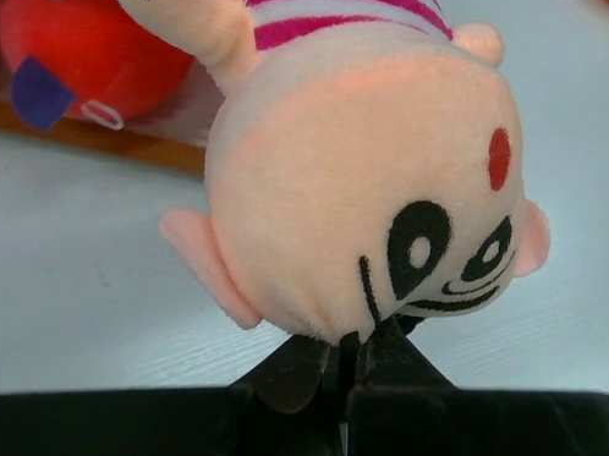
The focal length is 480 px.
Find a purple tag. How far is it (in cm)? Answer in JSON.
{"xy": [43, 98], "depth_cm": 26.2}
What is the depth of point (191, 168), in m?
0.34
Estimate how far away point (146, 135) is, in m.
0.34
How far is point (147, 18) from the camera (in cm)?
10.6
